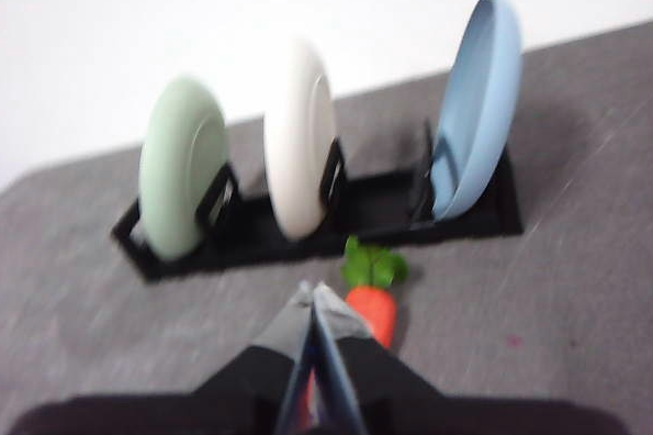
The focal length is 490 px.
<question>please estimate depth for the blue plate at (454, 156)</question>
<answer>48.3 centimeters</answer>
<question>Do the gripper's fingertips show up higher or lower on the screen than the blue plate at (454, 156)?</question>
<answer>Lower</answer>
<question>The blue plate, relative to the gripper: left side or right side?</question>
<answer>Right</answer>
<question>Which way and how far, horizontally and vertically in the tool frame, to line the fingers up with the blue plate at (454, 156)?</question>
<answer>13.8 centimeters right / 5.9 centimeters down</answer>
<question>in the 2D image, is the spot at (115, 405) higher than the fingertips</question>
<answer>No</answer>
